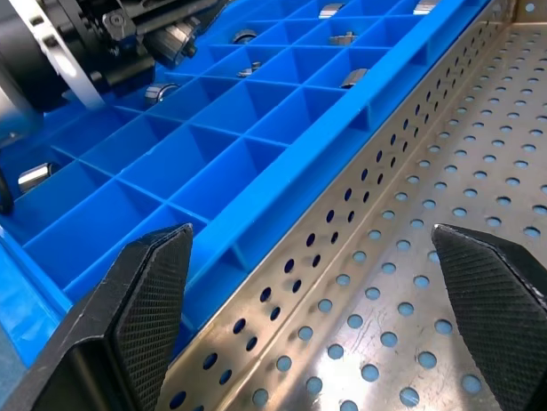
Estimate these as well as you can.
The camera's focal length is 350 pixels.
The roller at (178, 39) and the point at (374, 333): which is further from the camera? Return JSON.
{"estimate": "roller at (178, 39)"}
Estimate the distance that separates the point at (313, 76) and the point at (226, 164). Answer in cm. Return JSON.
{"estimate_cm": 8.7}
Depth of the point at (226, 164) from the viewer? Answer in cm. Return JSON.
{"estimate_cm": 17.6}
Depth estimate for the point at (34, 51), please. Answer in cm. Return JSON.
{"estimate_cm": 15.8}
